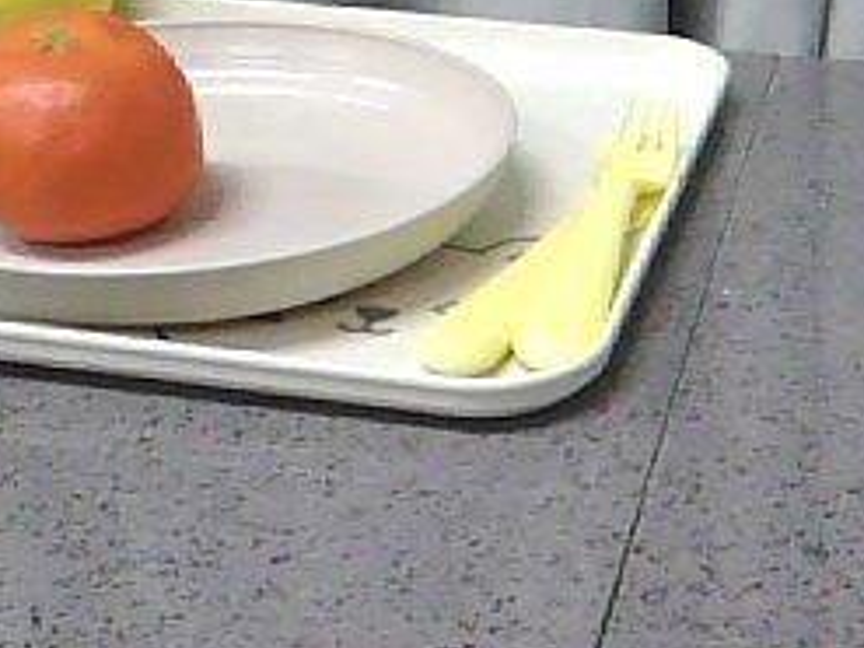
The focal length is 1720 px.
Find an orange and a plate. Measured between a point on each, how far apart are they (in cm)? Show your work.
Orange: pixel (71, 113), depth ≈ 47.0 cm
Plate: pixel (358, 145), depth ≈ 56.9 cm
Offset in the image plane ≈ 6.6 cm
Depth offset = 56.9 - 47.0 = 9.9 cm
Total distance = sqrt(offset in the image plane^2 + depth offset^2) = sqrt(6.6^2 + 9.9^2) = 11.9 cm
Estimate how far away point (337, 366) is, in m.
0.43
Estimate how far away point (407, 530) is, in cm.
39.8
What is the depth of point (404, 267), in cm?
49.1
